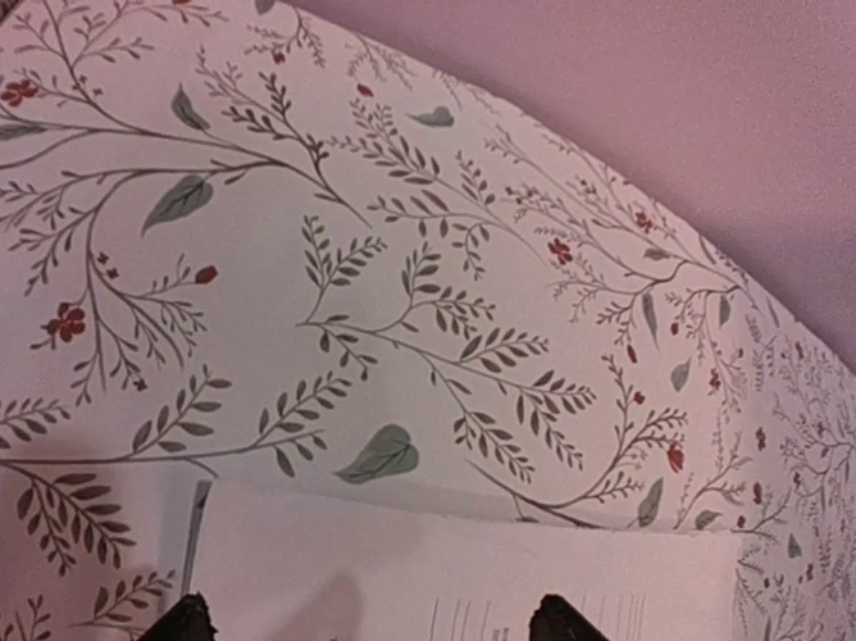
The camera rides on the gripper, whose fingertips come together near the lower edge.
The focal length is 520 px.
Please find the distance between the paper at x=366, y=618 and the gripper's fingertips. 7.7 cm.
